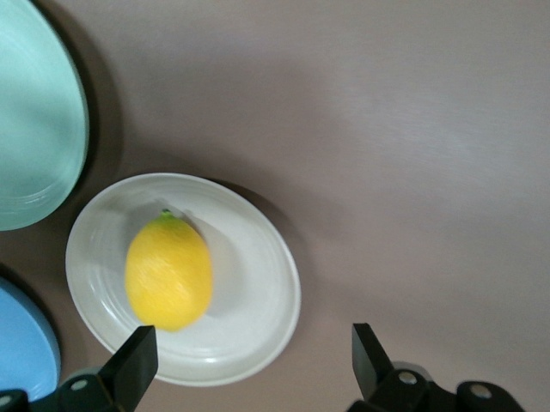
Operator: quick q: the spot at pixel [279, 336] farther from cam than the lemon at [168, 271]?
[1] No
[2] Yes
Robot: 2
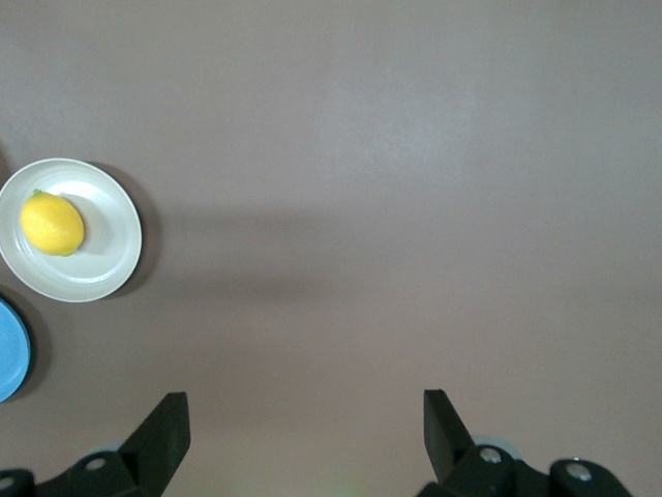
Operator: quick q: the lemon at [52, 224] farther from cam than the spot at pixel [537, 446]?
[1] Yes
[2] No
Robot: 2
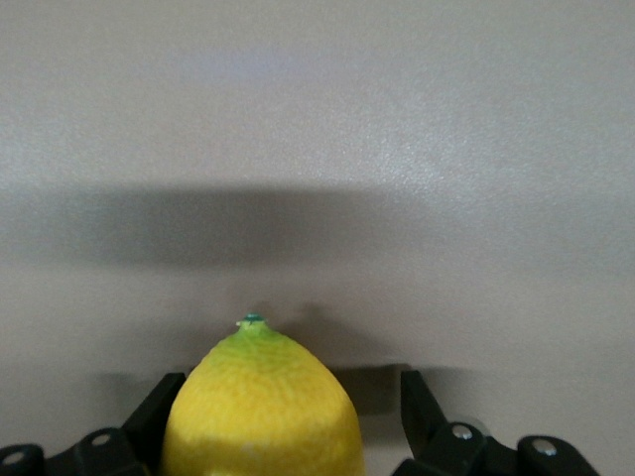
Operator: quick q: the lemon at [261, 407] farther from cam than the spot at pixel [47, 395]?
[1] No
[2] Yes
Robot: 1
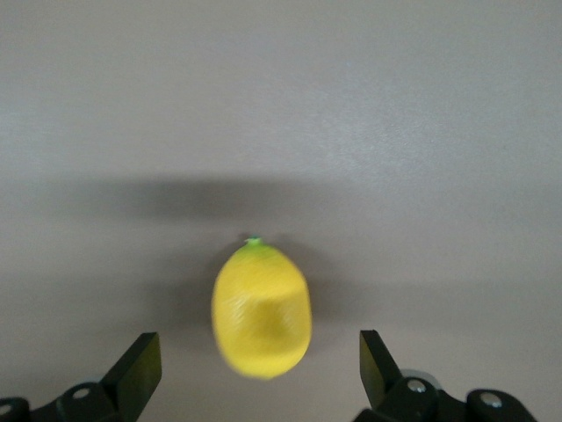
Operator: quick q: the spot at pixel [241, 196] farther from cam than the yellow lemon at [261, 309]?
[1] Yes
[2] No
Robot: 1
